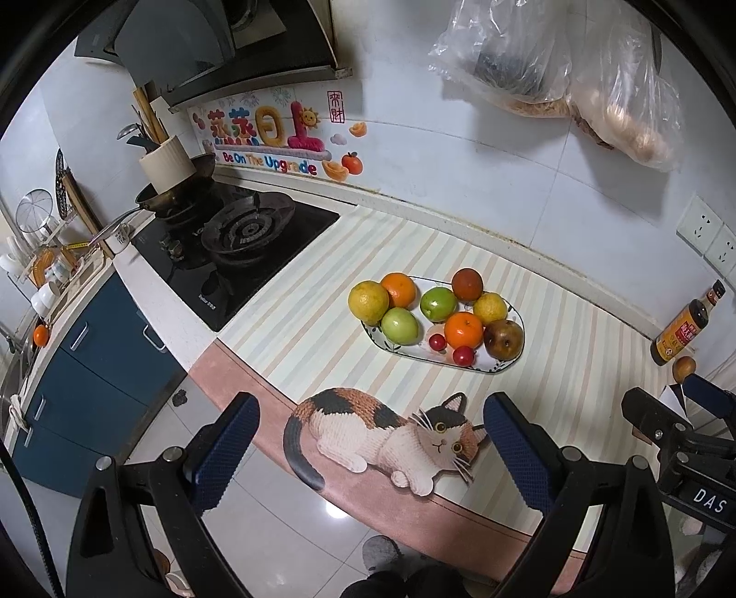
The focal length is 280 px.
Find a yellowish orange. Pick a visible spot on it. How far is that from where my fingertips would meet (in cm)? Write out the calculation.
Where the fingertips would meet: pixel (369, 386), depth ~ 13.1 cm
Yellowish orange: pixel (368, 301), depth ~ 41.3 cm
Forward = object depth - fingertip depth = 41.3 - 13.1 = 28.2 cm
Right of the fingertips ~ -0.2 cm
Down from the fingertips ~ -5.1 cm
Straight-line distance = sqrt(forward**2 + right**2 + down**2) = sqrt(28.2**2 + (-0.2)**2 + (-5.1)**2) = 28.7 cm
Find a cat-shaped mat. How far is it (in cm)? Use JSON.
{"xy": [386, 435], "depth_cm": 37.4}
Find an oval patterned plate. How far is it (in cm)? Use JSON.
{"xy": [494, 368], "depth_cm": 39.6}
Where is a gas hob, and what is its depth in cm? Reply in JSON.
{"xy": [238, 248], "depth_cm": 54.1}
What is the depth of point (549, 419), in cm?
36.0
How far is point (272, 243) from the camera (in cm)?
62.3
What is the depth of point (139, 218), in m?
0.803
